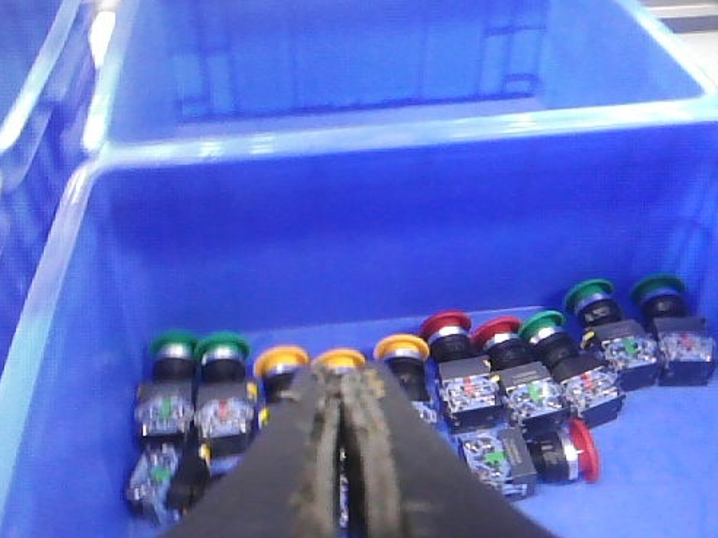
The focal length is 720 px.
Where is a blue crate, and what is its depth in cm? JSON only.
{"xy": [527, 34], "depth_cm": 72.7}
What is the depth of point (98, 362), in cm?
39.7
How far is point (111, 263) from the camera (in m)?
0.44
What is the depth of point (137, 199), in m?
0.44
